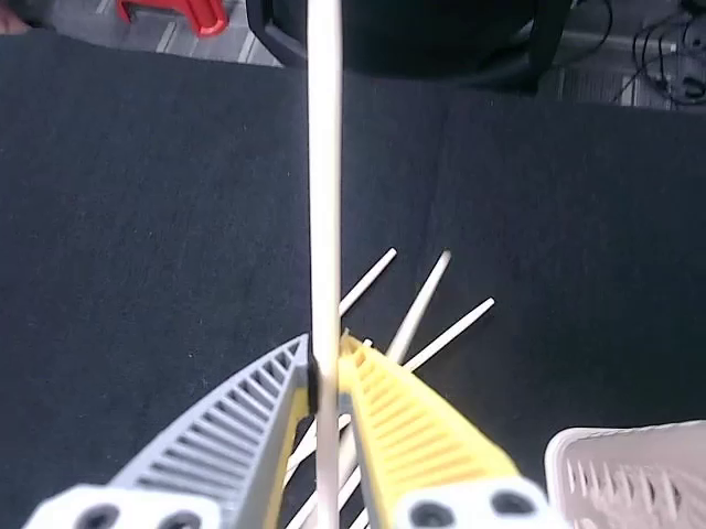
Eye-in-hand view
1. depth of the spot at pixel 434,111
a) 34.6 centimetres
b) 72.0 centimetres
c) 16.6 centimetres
a
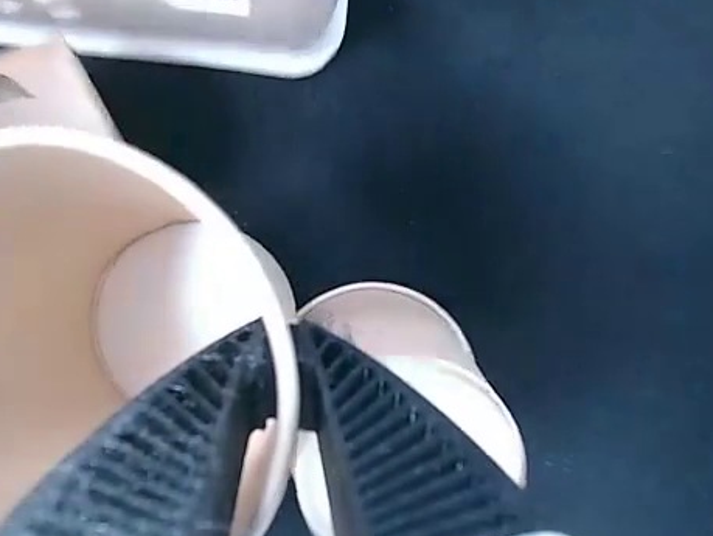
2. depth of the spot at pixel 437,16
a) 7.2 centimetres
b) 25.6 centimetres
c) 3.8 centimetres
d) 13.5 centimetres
b
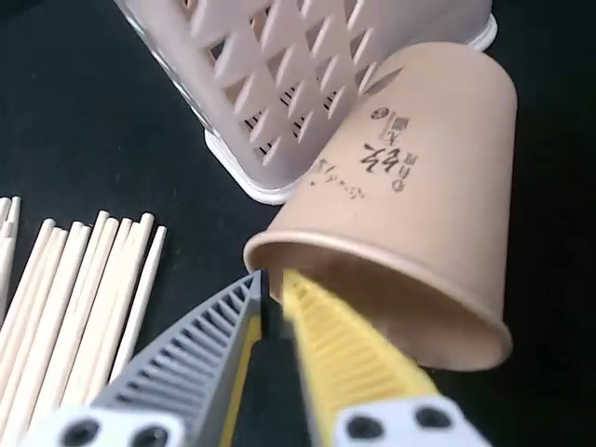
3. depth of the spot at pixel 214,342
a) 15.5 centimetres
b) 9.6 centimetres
b
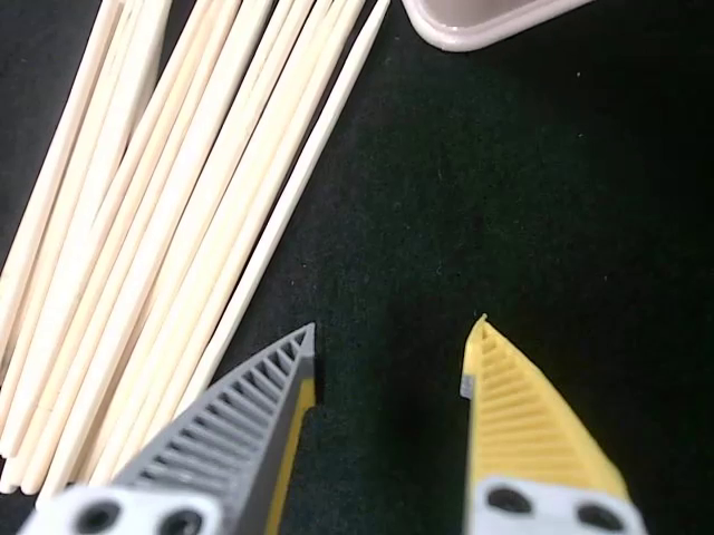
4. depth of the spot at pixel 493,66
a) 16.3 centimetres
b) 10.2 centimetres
a
